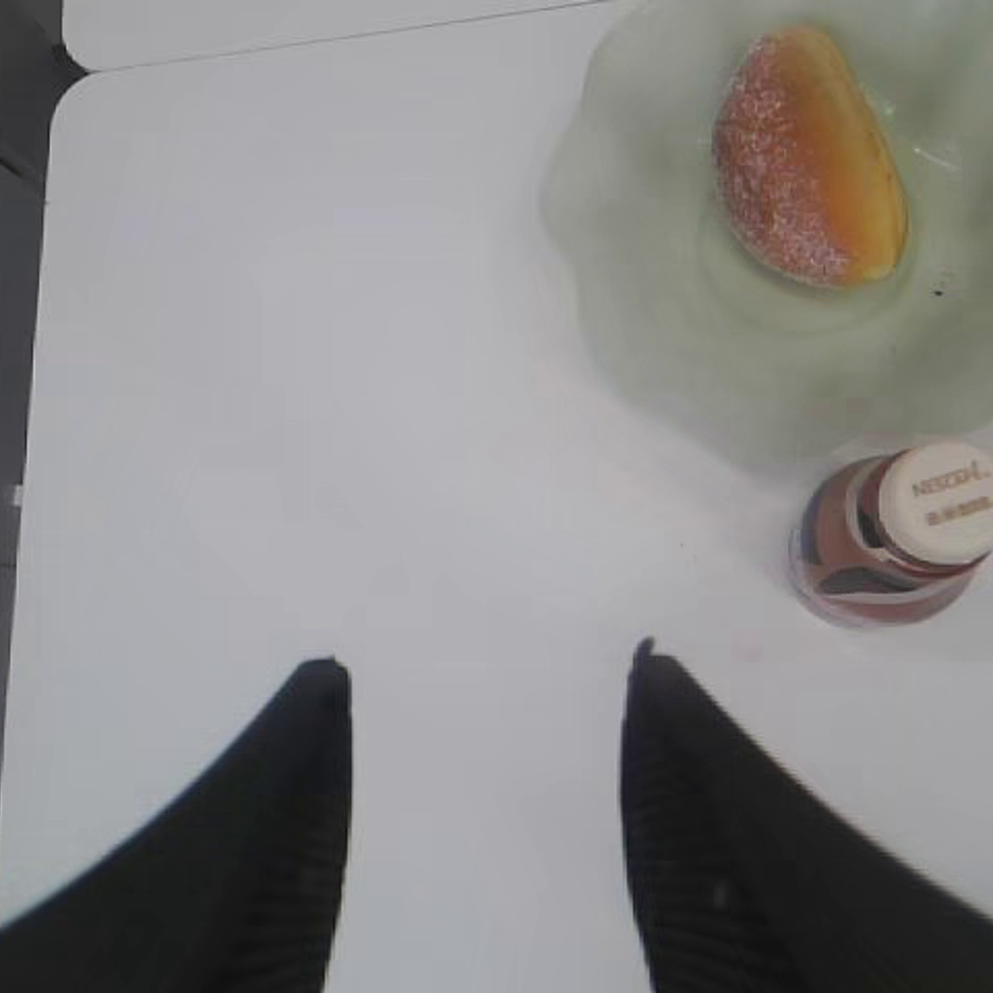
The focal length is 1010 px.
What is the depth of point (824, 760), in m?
0.411
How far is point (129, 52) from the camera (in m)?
0.551
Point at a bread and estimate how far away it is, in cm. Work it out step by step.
Position in the image: (803, 160)
Opposite edges: (758, 42), (845, 286)
Span in pixels = √((845 - 758)² + (286 - 42)²) = 259 px
Actual span ≈ 10.8 cm
Depth = focal length · actual span / span in pixels = 1010 · 10.8 / 259 = 42.1 cm
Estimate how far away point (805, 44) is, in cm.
41.6
